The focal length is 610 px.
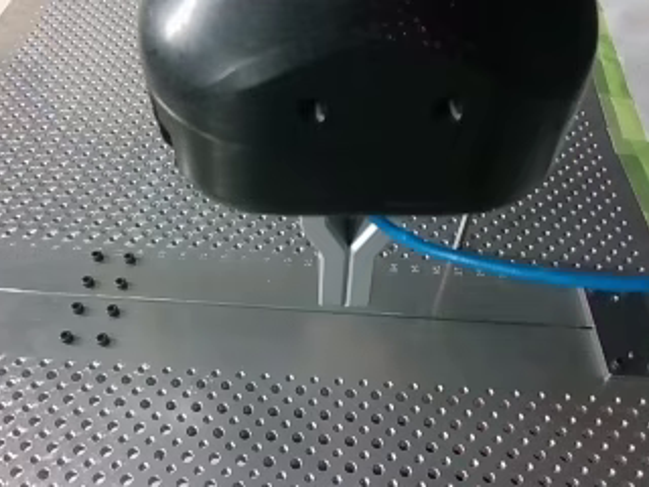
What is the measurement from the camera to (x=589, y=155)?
0.701 meters

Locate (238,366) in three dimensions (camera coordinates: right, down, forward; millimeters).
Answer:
(-71, 100, 499)

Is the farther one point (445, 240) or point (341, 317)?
point (445, 240)

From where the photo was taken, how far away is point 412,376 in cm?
50.1

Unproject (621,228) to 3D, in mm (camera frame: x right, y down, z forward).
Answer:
(295, -15, 628)

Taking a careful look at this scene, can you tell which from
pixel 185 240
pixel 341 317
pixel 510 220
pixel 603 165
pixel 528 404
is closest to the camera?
pixel 528 404

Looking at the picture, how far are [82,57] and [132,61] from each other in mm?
66

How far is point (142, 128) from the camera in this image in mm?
699

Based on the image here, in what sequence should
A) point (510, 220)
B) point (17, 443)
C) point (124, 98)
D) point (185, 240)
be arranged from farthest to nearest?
point (124, 98) > point (510, 220) > point (185, 240) > point (17, 443)

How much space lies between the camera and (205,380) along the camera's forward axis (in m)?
0.488

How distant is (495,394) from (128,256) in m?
0.346

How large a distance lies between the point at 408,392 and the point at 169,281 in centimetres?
23.4

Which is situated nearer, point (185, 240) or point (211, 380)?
point (211, 380)

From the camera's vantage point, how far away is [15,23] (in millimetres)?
841

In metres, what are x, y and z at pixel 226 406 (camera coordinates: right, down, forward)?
(-0.077, 0.128, 0.476)

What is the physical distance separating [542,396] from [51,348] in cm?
40.1

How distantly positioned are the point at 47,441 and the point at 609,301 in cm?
48.1

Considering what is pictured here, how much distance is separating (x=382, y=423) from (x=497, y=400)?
3.76 inches

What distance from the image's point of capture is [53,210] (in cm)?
60.7

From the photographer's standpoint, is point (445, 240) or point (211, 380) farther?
point (445, 240)

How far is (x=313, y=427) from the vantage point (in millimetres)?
471

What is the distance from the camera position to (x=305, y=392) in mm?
487

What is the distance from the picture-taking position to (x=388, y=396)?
487 mm
